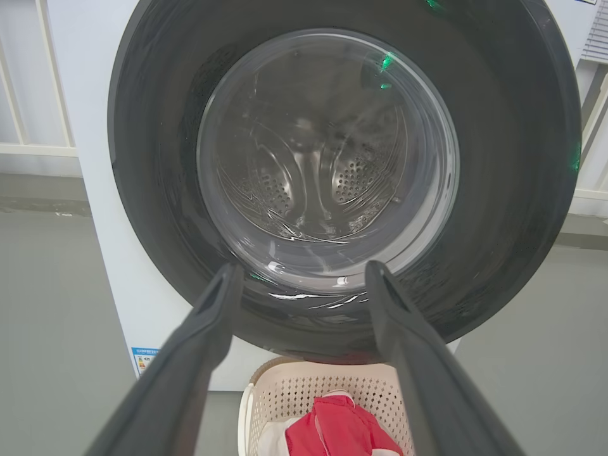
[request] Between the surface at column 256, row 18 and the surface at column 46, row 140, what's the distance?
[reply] 45.0 in
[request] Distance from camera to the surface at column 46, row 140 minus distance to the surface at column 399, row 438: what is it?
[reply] 21.5 in
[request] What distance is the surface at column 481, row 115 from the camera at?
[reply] 14.0 in
